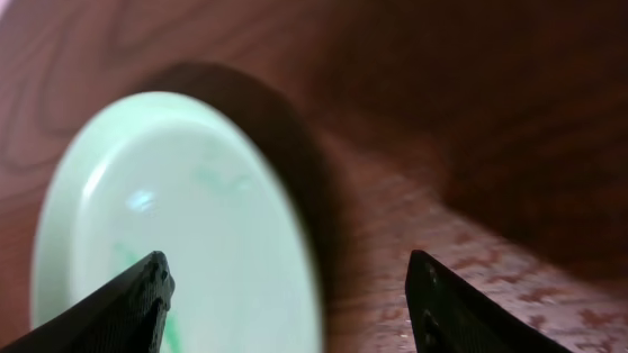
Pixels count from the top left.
[request] If I wanted my jaws lined up with the pale mint plate @ (167, 186), how far would I slide sideways?
[reply] Left 58 mm.
[request] After going 50 mm forward, am I still short of the pale mint plate @ (167, 186)? Reply YES or NO.
[reply] YES.
